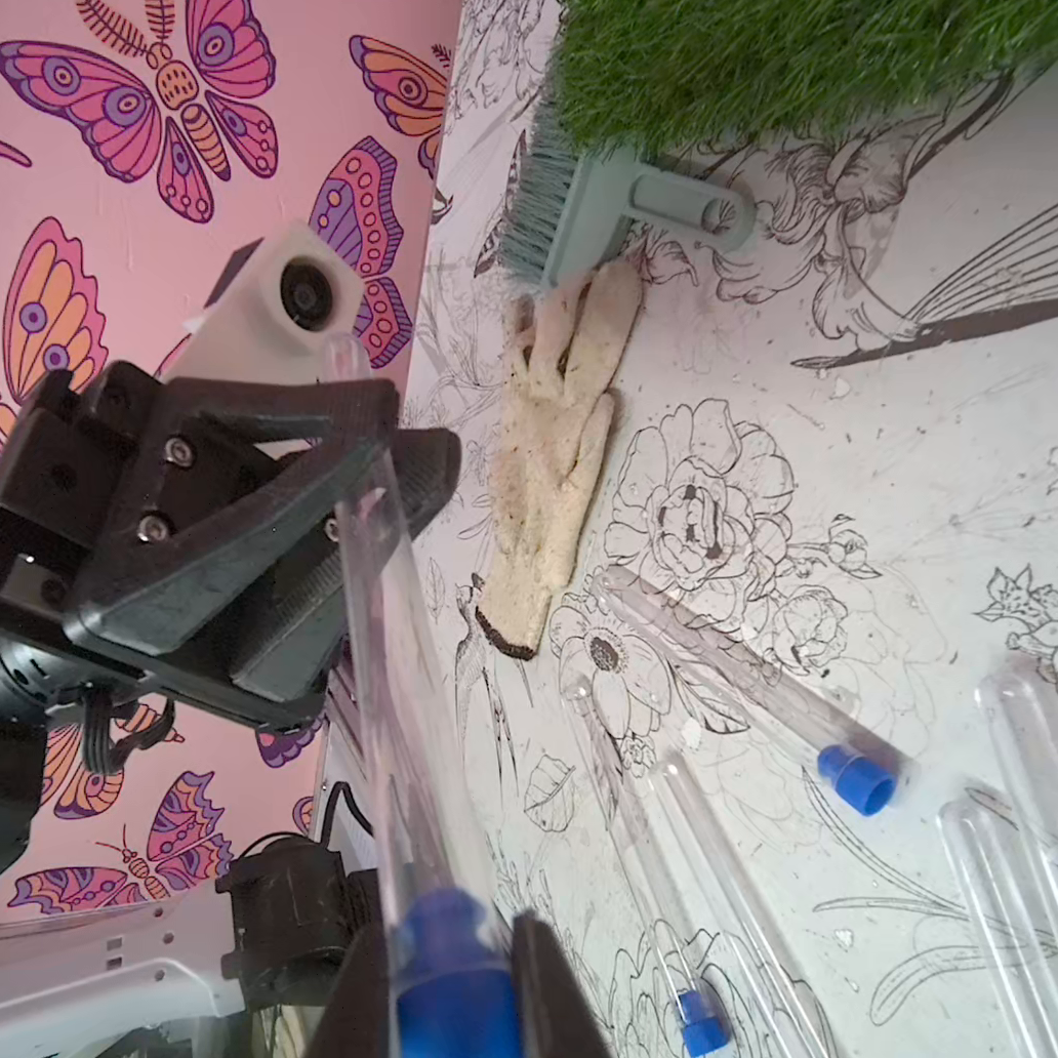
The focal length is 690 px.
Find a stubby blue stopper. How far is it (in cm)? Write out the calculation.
Location: (459, 1001)
Edge pixels: (397, 997), (512, 983)
Size in the image = sqrt((512 - 397)^2 + (997 - 983)^2) = 116 px
Real size ≈ 1.4 cm
Distance from the camera = focal length * real size / size in the image = 690 * 1.4 / 116 = 8.3 cm
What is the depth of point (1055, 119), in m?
0.193
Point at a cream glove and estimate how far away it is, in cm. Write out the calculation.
Location: (568, 338)
Edge pixels: (495, 645), (582, 276)
Size in the image = sqrt((582 - 495)^2 + (645 - 276)^2) = 379 px
Real size ≈ 20.5 cm
Distance from the camera = focal length * real size / size in the image = 690 * 20.5 / 379 = 37.3 cm
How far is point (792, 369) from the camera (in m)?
0.265
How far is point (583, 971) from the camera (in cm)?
36.6
